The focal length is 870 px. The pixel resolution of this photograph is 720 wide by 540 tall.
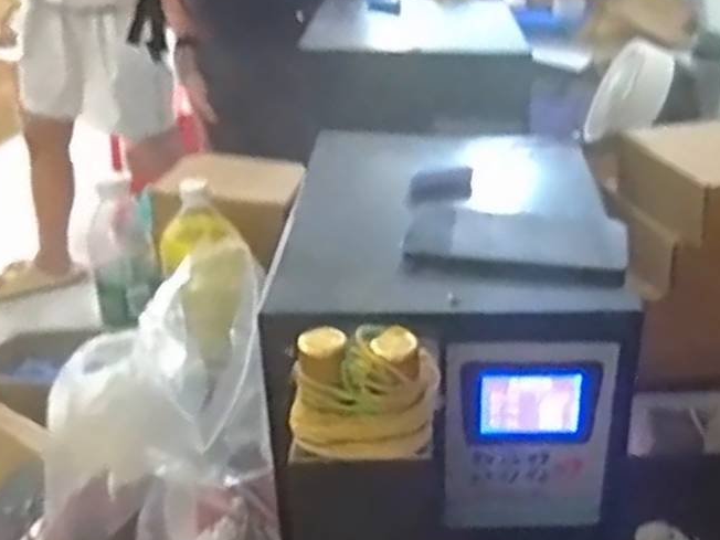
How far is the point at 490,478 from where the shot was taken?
0.58 metres

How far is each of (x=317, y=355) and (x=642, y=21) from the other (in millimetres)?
2138

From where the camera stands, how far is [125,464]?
0.79 metres

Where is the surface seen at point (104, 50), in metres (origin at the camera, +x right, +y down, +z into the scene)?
(-0.599, -0.534, 2.247)

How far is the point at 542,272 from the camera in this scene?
0.54 meters

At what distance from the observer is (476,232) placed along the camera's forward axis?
0.57 meters

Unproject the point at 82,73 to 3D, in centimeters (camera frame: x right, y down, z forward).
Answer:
(-65.8, -48.4, 228.4)

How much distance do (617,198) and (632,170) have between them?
0.04 m

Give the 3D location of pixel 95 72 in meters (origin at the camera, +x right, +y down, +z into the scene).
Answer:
(-0.628, -0.487, 2.282)

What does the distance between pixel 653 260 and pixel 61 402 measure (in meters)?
0.57

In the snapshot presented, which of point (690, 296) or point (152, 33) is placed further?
point (152, 33)

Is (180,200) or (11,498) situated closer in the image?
(11,498)

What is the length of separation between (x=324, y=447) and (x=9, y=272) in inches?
96.96

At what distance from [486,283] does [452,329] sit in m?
0.04

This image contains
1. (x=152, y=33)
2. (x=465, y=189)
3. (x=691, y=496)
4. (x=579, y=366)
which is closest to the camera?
(x=579, y=366)

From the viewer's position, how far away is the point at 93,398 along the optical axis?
0.72 metres

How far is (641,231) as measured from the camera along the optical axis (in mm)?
903

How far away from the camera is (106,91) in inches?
91.42

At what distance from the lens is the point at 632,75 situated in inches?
66.86

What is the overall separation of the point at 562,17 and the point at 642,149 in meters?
1.32

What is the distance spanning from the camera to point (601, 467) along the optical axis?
0.57m

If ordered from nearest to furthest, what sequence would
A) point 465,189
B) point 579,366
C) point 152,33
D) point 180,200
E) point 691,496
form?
point 579,366 < point 465,189 < point 691,496 < point 180,200 < point 152,33
